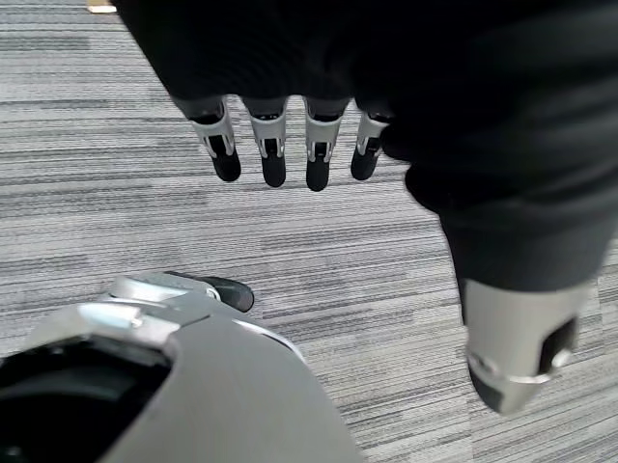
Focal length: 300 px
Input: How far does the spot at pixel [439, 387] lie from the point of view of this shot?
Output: approximately 651 millimetres
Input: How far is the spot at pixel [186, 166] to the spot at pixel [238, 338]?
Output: approximately 550 millimetres
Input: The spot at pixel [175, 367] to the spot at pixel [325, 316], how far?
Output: approximately 524 millimetres
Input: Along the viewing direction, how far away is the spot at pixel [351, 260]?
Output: approximately 640 millimetres
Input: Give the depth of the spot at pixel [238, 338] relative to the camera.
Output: approximately 135 millimetres
